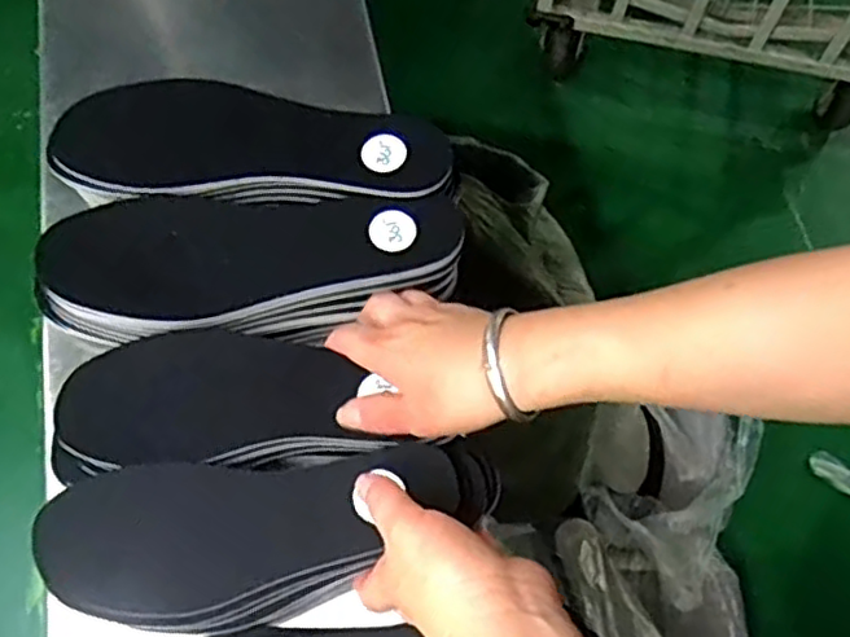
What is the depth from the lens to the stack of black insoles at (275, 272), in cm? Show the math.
Edges: (34, 269), (460, 258)
True size across the line of sight ≈ 24.8 cm
Size in the image = sqrt((460 - 34)^2 + (269 - 258)^2) = 426 px
Focal length ≈ 800 px
Distance from the camera = focal length * true size / size in the image = 800 * 24.8 / 426 = 46.6 cm
